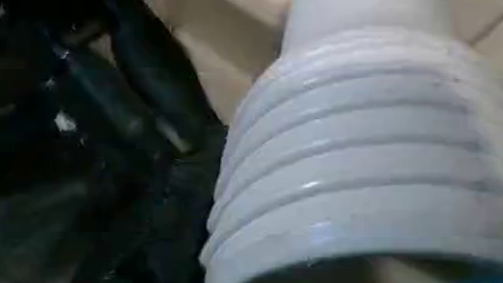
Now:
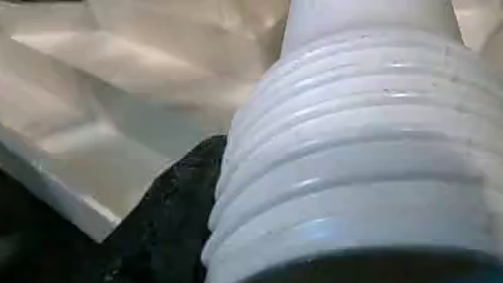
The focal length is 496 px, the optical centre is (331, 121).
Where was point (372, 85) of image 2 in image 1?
moved
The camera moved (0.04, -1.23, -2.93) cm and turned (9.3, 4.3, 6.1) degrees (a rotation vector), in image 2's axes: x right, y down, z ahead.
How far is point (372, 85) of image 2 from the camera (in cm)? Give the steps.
In image 1: it moved, so can't triangulate
Depth by eye: about 6.8 cm
